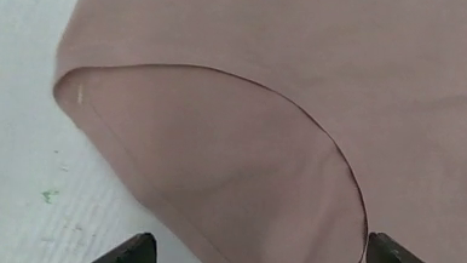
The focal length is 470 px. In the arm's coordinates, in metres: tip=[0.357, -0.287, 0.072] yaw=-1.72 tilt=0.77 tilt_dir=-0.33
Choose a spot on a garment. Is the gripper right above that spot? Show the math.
Garment: pixel (309, 62)
Going straight down, the gripper lands at: (244, 206)
Error right in the picture ~ 0.028 m
Error up in the picture ~ 0.063 m
Picture right, in the arm's axes = (cos(yaw), sin(yaw)) = (cos(-1.72), sin(-1.72)) = (-0.149, -0.989)
Picture up, in the arm's axes = (-sin(yaw), cos(yaw)) = (0.989, -0.149)
Move = error right * picture right + error up * picture up = 0.028 * (-0.149, -0.989) + 0.063 * (0.989, -0.149) = (0.058, -0.037) m
Goal = tip + move = (0.357, -0.287) + (0.058, -0.037) = (0.415, -0.324) m
Distance to move = sqrt(0.058**2 + (-0.037)**2) = 0.069 m
Lined up (within 0.02 m)? 0.069 >= 0.02, so no
